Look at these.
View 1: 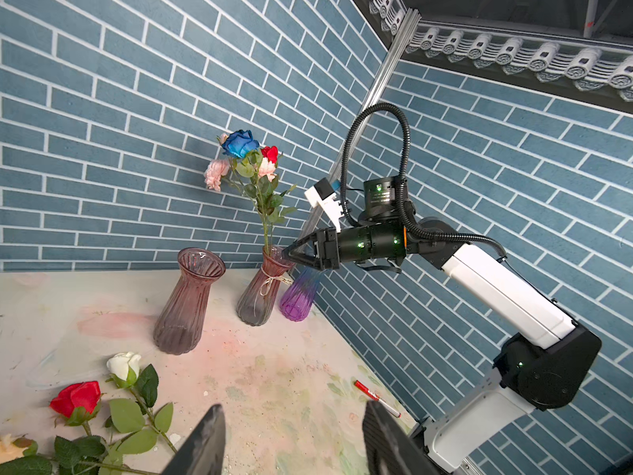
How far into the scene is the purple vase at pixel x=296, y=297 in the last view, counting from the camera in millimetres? About 852mm.
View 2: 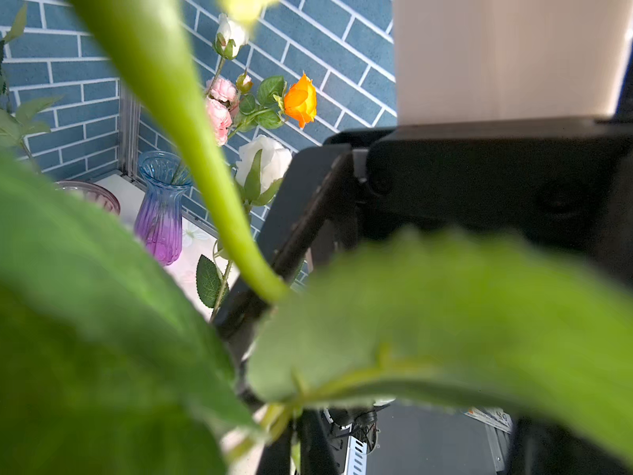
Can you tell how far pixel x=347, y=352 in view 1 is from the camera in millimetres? About 890mm.
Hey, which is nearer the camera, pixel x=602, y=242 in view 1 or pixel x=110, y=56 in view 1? Pixel x=110, y=56 in view 1.
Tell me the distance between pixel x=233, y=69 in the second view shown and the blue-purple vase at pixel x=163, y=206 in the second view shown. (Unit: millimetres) About 320mm.
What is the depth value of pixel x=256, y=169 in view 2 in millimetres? About 243mm.
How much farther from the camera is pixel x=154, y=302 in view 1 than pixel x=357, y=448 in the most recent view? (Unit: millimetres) 132mm.
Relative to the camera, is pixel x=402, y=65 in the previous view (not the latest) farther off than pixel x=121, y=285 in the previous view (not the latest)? Yes.
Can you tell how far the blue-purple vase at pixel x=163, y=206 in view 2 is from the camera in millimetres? About 493mm.
